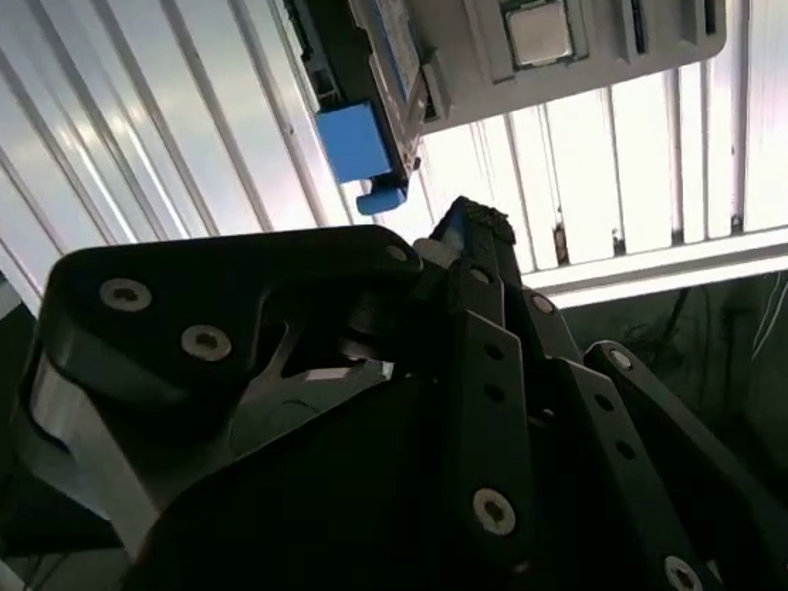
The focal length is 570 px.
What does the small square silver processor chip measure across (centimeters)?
about 3.2 cm
